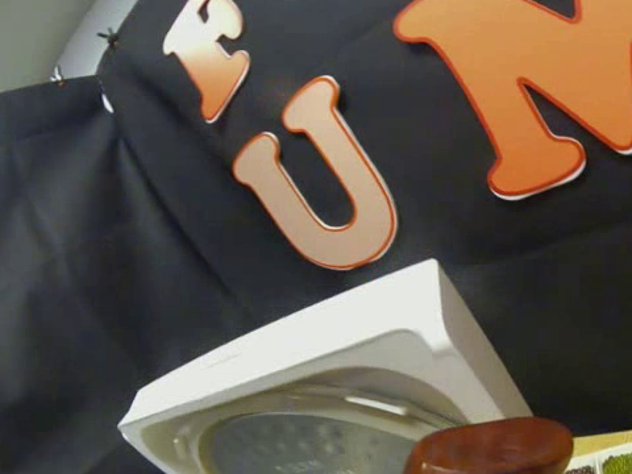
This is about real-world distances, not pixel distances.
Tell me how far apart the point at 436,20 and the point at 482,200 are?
0.246m

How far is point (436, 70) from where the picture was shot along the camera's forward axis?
428 mm

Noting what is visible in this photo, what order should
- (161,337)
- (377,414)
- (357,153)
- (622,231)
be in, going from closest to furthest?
1. (377,414)
2. (622,231)
3. (357,153)
4. (161,337)

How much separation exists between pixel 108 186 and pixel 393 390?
3.122 ft

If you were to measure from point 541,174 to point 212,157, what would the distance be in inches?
20.80

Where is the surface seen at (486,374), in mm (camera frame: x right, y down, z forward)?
(53, 50, 120)

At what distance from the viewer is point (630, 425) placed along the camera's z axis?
399 millimetres

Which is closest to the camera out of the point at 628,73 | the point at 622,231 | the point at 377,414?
the point at 377,414

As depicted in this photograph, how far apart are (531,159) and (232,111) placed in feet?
1.517

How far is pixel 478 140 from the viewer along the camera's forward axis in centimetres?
42.8

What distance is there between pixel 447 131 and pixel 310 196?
0.769 ft

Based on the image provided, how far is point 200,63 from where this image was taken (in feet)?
2.167

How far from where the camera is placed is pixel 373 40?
0.460 m

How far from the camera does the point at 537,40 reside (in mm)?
348

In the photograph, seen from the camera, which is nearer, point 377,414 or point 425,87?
point 377,414

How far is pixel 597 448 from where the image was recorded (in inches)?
15.18

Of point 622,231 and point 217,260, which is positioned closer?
point 622,231

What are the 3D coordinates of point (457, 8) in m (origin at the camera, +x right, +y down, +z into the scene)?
(0.128, -0.294, 0.385)

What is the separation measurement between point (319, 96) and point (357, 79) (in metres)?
0.060

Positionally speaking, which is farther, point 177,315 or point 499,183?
point 177,315

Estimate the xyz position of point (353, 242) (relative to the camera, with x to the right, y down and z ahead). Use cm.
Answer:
(5.2, 0.9, 58.6)

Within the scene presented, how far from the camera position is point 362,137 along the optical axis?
516 millimetres

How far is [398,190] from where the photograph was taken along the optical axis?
512mm
